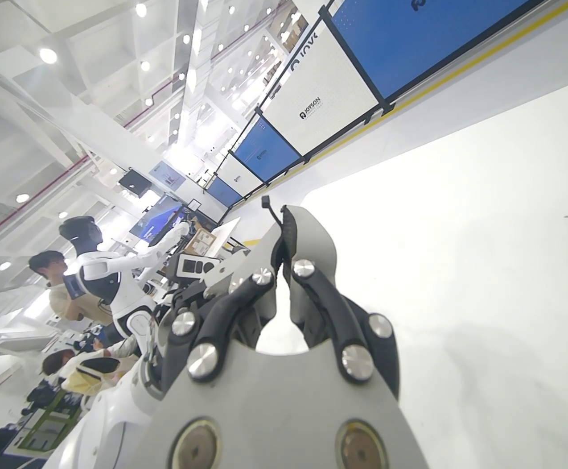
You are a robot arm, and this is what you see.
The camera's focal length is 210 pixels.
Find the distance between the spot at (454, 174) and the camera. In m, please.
0.301 meters.
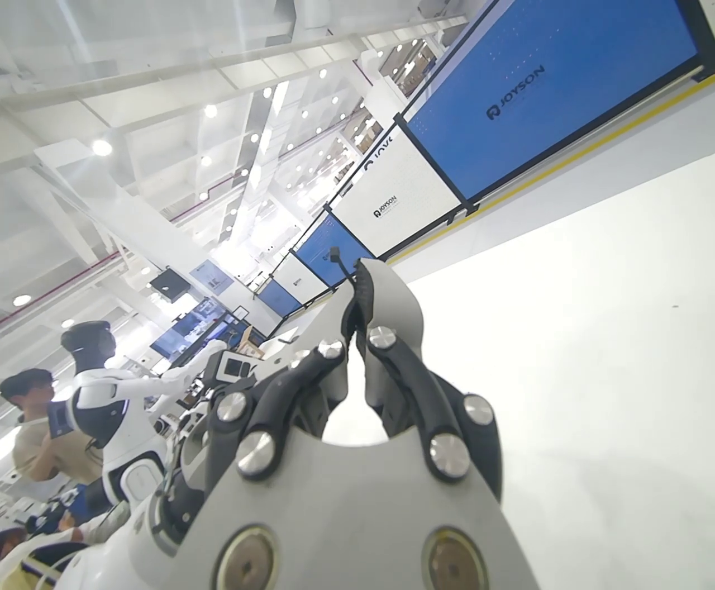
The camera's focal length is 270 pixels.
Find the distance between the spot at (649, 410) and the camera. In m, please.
0.184 meters.
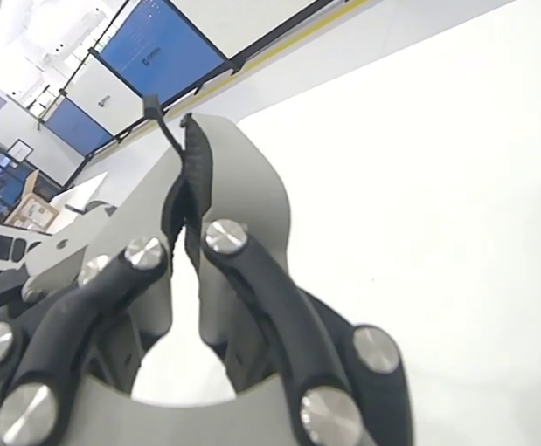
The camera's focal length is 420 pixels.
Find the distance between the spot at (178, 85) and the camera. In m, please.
3.321 meters.
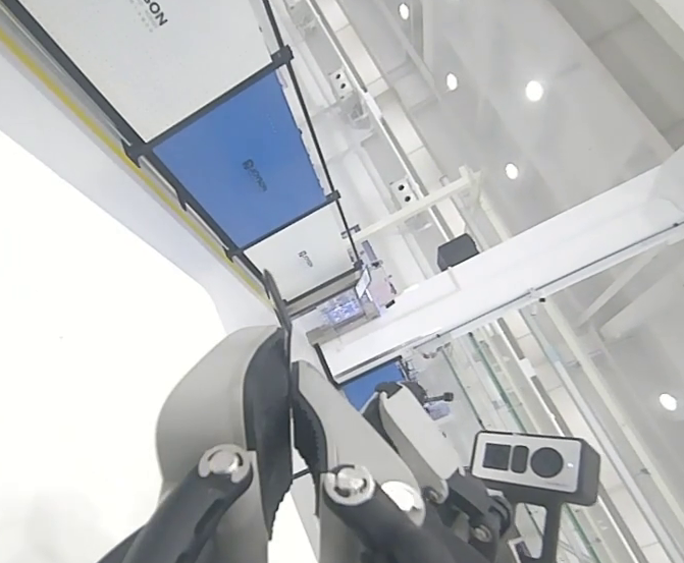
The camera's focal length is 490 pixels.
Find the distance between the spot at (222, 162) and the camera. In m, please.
3.407 meters.
